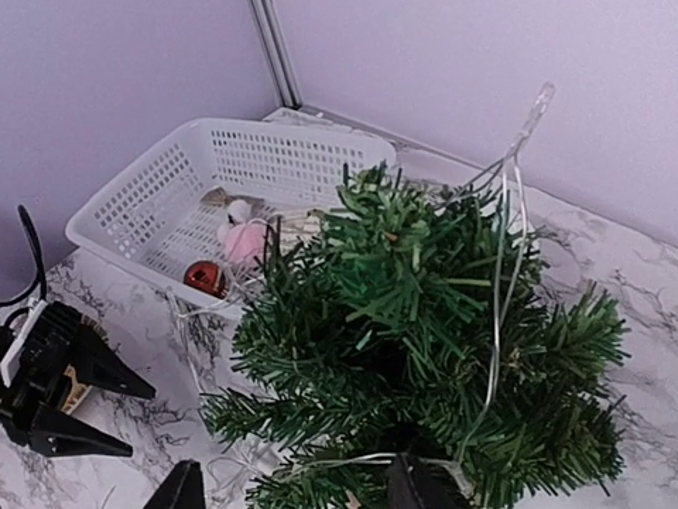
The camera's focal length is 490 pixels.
depth of the spot at pixel column 305, row 47 = 78 cm
depth of the spot at pixel column 465, row 429 = 16 cm
depth of the spot at pixel column 358, row 45 = 68 cm
depth of the spot at pixel column 223, row 488 = 38 cm
depth of the spot at pixel column 288, row 153 = 61 cm
depth of the spot at pixel column 564, row 260 = 49 cm
the spot at pixel column 3, row 480 observed depth = 41 cm
measured distance the spot at pixel column 564, row 260 to the spot at pixel column 465, row 429 = 39 cm
